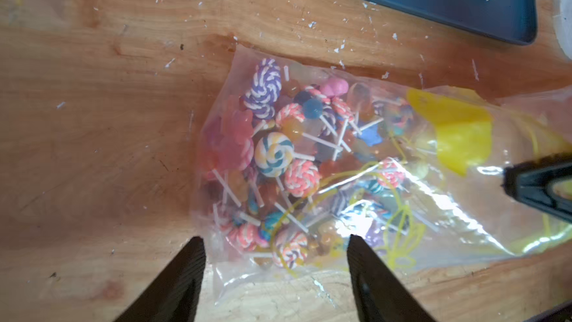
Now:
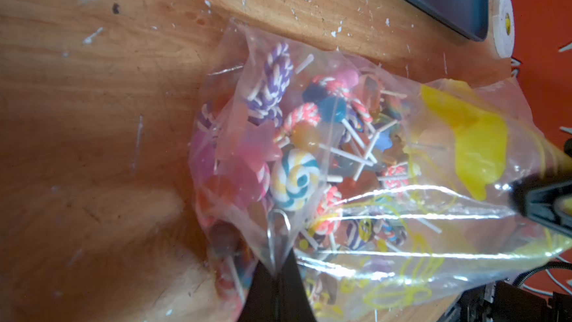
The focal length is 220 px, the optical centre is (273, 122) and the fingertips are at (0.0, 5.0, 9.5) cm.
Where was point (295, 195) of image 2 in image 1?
[272, 165]
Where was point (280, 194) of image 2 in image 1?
[262, 163]
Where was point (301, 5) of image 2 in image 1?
[306, 31]
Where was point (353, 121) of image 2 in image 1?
[330, 117]
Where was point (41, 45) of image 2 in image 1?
[146, 69]
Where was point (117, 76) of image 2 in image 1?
[181, 85]
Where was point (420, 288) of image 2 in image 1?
[403, 256]
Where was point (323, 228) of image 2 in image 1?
[299, 192]
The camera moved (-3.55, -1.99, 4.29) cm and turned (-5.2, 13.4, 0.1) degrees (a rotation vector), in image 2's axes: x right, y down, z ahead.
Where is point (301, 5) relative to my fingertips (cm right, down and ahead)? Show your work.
Match in image 1: (306, 31)
Lens distortion: small
Corrected for the turn = (306, 31) rotated by (5.2, -13.4, -0.1) degrees = (254, 7)
Parallax in x = 254 − 301 = -47 px
Pixels from centre = 254 − 273 = -19 px
Depth = (focal length × move right − pixels from centre × move ahead) ÷ parallax = (220 × (-3.55) − (-19) × 4.29) ÷ (-47) = (-781 − (-81.51)) ÷ (-47) = -699.49 ÷ (-47) = 14.9 cm
Right of the camera ≈ 1.8 cm
Down from the camera ≈ -7.4 cm
Offset = (right, down, depth) − fingertips = (1.8, -7.4, 14.9) − (0.0, 5.0, 9.5) = (1.8, -12.4, 5.4) cm
Would the fingertips close on that exact spot? no
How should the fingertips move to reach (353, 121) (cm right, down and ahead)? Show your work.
Match in image 1: (330, 117)
Lens distortion: small
Corrected for the turn = (330, 117) rotated by (5.2, -13.4, -0.1) degrees = (277, 97)
Parallax in x = 277 − 353 = -76 px
Pixels from centre = 277 − 273 = 4 px
Depth = (focal length × move right − pixels from centre × move ahead) ÷ parallax = (220 × (-3.55) − 4 × 4.29) ÷ (-76) = (-781 − 17.16) ÷ (-76) = -798.16 ÷ (-76) = 10.5 cm
Right of the camera = (x − centre x) × depth ÷ focal length = (353 − 273) × 10.5 ÷ 220 = 3.8 cm
Down from the camera = (y − centre y) × depth ÷ focal length = (121 − 122) × 10.5 ÷ 220 = 0.0 cm
Offset = (right, down, depth) − fingertips = (3.8, 0.0, 10.5) − (0.0, 5.0, 9.5) = (3.8, -5.0, 1.0) cm
Would the fingertips close on that exact spot? no
